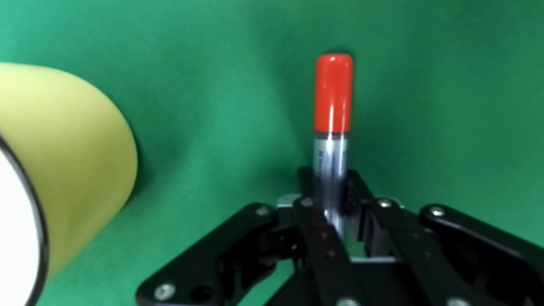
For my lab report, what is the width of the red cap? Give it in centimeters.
1.8 cm
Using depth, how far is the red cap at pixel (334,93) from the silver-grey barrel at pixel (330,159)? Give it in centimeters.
3.2 cm
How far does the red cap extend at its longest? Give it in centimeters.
3.7 cm
